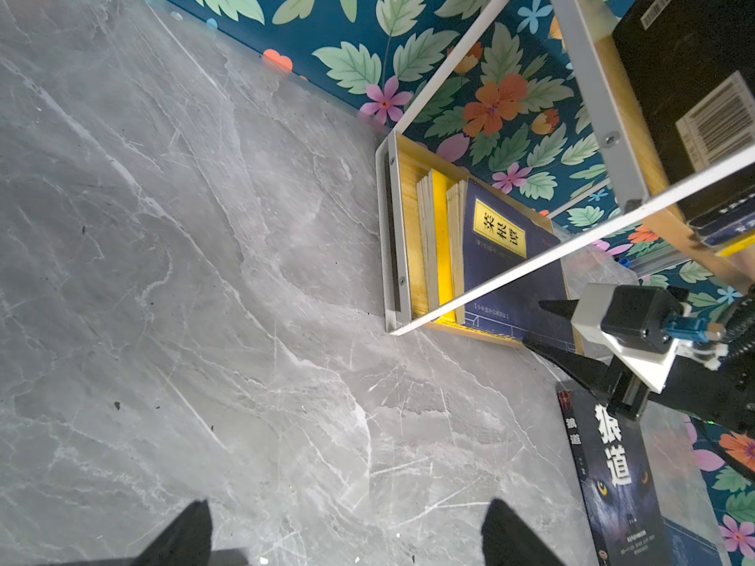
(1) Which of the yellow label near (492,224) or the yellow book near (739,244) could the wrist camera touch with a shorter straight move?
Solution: The yellow book
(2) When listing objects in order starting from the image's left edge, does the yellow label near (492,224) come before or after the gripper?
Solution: After
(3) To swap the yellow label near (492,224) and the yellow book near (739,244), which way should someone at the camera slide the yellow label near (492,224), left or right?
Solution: Right
